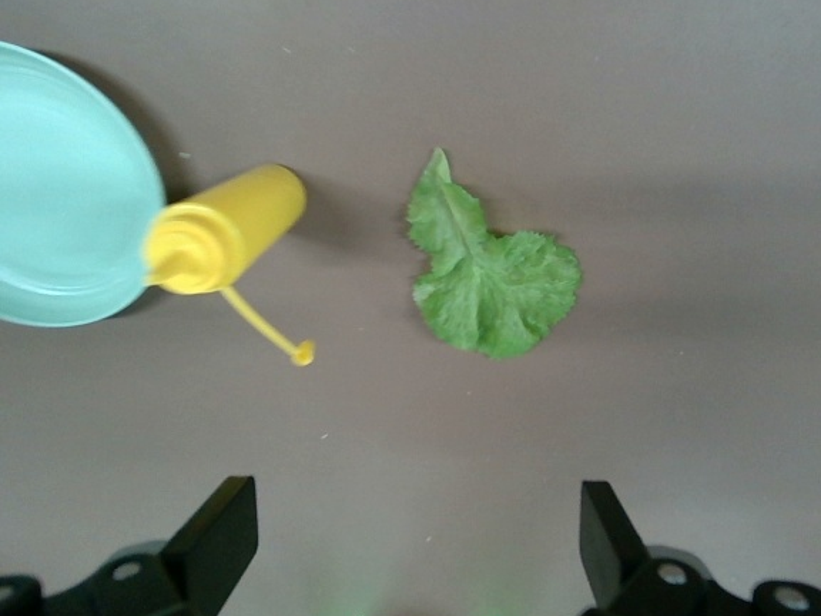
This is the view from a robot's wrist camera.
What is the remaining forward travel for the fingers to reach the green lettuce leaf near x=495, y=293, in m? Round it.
0.27 meters
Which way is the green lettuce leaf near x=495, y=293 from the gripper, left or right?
right
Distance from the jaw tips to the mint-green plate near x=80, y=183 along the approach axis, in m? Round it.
0.25 meters
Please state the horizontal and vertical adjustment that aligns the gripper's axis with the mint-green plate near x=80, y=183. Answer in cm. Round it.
26 centimeters left / 11 centimeters up
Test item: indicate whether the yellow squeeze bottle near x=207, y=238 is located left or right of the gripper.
left
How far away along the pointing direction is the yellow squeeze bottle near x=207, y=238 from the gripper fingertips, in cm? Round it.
11 centimeters
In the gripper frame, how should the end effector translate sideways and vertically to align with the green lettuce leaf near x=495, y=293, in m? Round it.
0.04 meters right / 0.03 meters up
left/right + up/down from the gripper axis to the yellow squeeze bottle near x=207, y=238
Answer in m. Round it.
0.11 meters left / 0.07 meters up
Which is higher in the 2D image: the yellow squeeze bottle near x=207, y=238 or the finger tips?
the yellow squeeze bottle near x=207, y=238
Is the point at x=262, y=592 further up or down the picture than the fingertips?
down
